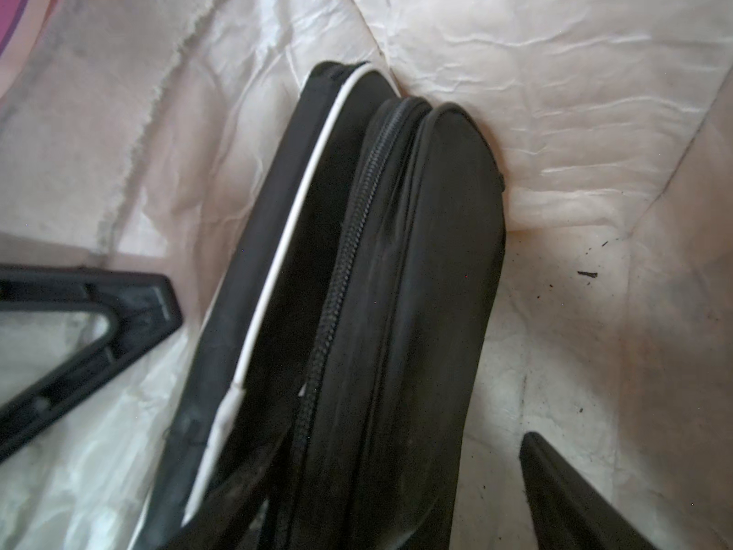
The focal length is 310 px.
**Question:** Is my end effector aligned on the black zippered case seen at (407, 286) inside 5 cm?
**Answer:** Yes

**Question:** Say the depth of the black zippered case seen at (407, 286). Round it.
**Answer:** 11 cm

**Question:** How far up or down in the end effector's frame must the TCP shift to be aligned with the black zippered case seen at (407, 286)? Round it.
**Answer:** Up: 4 cm

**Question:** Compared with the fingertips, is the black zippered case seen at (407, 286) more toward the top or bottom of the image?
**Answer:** Top

